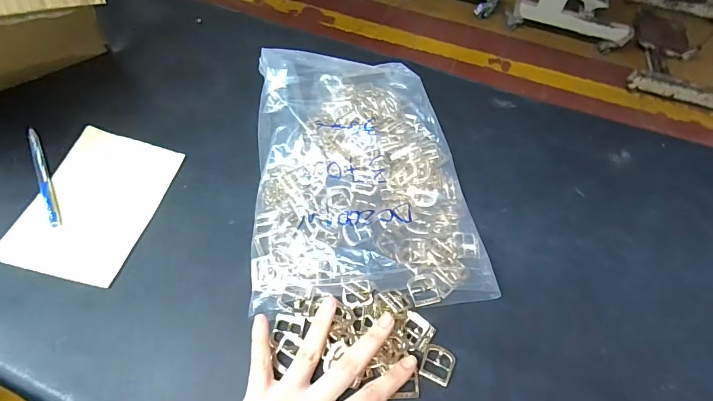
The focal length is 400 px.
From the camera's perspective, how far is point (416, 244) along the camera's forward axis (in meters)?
0.364

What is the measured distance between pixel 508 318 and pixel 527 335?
19mm

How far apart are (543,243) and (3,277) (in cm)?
47.6

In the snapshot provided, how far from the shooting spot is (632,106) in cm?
157.6

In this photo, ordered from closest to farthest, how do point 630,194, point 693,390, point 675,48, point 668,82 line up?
1. point 693,390
2. point 630,194
3. point 668,82
4. point 675,48

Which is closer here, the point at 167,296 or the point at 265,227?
the point at 167,296

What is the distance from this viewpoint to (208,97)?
0.463 m

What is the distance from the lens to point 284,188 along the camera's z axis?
38.5cm

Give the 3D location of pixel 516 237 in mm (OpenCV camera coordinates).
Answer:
(154, 36, 381)

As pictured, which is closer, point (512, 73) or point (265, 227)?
point (265, 227)

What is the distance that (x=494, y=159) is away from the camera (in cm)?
43.0

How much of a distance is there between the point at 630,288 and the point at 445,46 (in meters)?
1.542

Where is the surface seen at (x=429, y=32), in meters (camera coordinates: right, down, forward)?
(0.350, -0.805, 1.894)

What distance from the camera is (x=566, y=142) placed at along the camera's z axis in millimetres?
448

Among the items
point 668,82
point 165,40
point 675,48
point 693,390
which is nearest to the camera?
point 693,390

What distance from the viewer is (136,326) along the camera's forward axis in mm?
320

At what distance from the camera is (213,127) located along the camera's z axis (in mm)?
437

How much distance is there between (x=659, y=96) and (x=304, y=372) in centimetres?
183.7

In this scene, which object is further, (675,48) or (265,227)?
(675,48)

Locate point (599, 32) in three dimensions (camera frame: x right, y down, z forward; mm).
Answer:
(1000, -692, 1627)

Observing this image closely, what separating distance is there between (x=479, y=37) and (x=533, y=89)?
417 mm

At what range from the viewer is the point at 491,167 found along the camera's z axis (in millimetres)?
424

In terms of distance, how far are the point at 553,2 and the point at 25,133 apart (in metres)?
1.844
